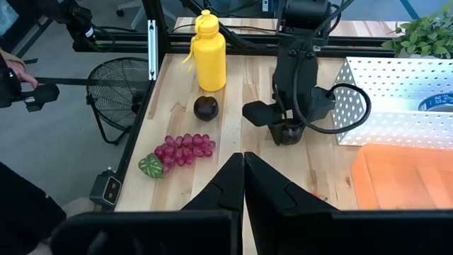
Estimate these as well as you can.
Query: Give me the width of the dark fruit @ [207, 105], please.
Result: I'd say 0.053 m.
